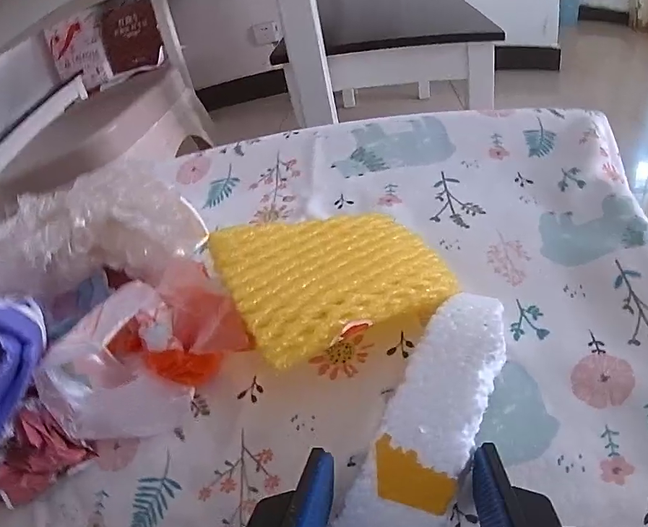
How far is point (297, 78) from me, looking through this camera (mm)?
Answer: about 527 mm
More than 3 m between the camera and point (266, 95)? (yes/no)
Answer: no
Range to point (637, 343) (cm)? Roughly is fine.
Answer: about 13 cm
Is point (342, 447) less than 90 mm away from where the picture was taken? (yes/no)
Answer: no
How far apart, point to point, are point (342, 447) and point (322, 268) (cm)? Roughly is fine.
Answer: about 6 cm
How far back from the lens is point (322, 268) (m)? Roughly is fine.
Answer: about 0.15 m
